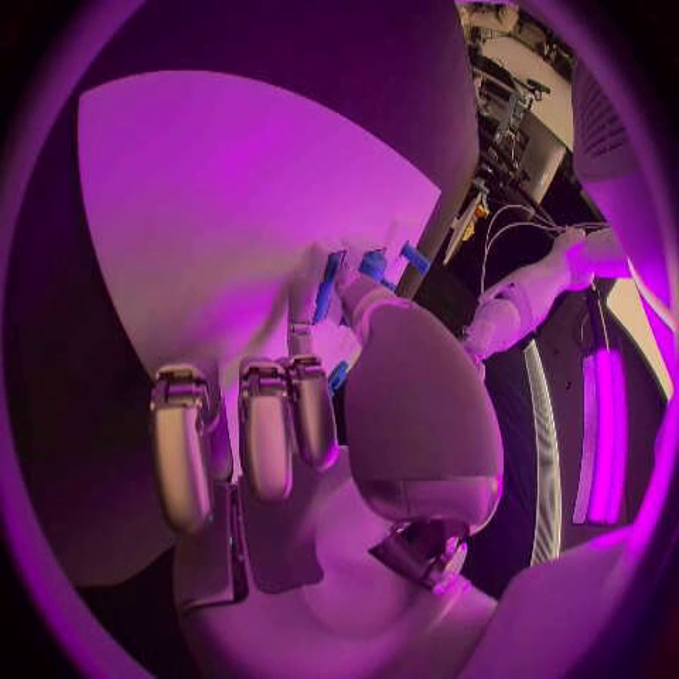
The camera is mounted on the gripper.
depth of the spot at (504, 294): 30.9 centimetres
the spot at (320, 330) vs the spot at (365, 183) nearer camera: The spot at (365, 183)
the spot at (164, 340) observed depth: 6.9 centimetres
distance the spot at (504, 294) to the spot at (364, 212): 38.3 centimetres
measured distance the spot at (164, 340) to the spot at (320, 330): 14.8 centimetres
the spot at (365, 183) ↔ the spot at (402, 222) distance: 10.9 centimetres
